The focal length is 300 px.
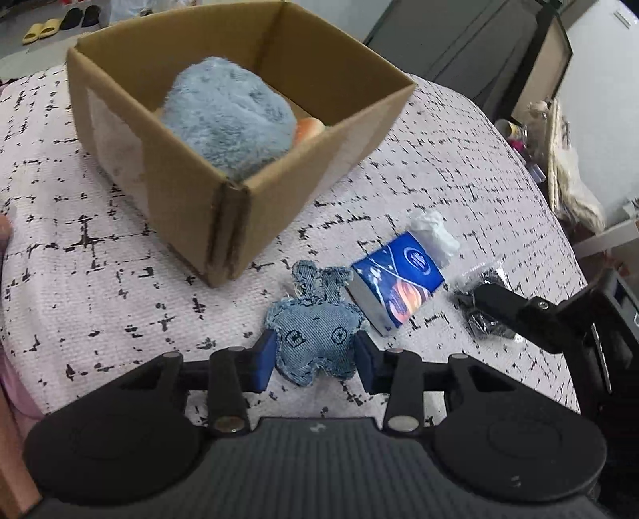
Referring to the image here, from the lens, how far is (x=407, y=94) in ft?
0.596

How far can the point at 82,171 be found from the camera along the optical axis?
154mm

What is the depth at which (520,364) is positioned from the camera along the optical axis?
0.228 metres

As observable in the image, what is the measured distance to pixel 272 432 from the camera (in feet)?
0.194

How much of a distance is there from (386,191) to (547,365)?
26.5 centimetres

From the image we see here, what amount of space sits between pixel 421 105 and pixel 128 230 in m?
0.420

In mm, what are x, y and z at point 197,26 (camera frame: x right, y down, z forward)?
(-87, -174, 150)

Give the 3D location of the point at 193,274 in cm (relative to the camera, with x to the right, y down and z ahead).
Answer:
(-7.1, 0.5, 16.3)

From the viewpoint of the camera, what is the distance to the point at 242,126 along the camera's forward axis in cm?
12.3

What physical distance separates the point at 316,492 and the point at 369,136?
19.6 cm

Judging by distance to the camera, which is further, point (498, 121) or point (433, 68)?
point (433, 68)

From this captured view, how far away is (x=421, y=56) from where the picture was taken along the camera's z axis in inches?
41.74

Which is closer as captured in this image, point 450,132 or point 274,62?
point 274,62

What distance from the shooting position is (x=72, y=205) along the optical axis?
0.143m

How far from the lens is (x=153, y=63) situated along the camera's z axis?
14.8cm

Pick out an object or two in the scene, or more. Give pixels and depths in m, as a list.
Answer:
- blue tissue pack (399, 294): 0.187 m
- denim toy (316, 339): 0.141 m
- bedspread (100, 288): 0.133 m
- fluffy blue plush (228, 116): 0.119 m
- crumpled white wad (433, 232): 0.212 m
- box (224, 224): 0.104 m

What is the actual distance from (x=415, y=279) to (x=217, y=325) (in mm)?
133

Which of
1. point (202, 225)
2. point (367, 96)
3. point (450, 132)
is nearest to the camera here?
point (202, 225)
